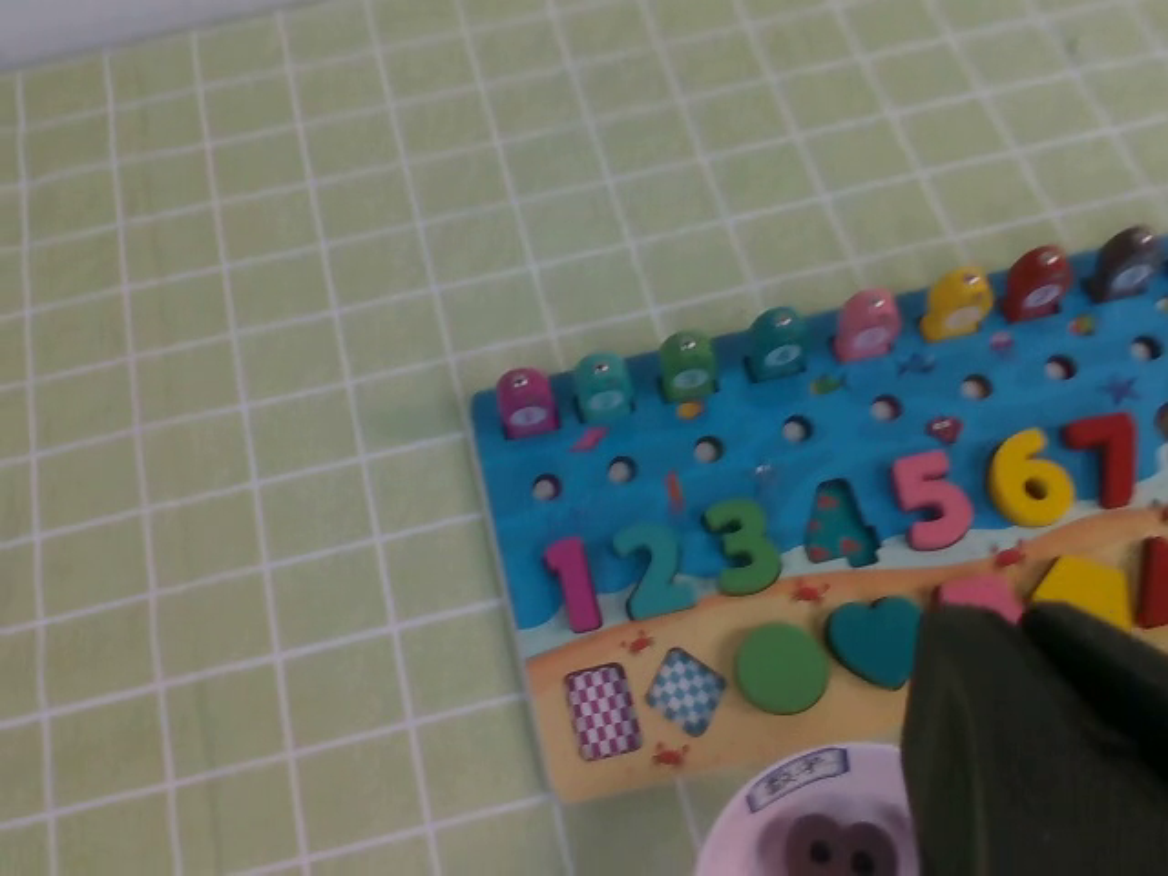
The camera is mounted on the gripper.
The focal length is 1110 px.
### What's the actual width across the green circle at x=783, y=670? Report lengths in inches. Return JSON.
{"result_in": 1.4}

### How far does the camera sit from the lilac bowl at x=730, y=845? Report lengths in inches. Return JSON.
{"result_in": 15.3}

### Give the depth of the green circle at x=783, y=670 relative to the camera. Report lengths in inches. Return JSON.
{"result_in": 17.2}

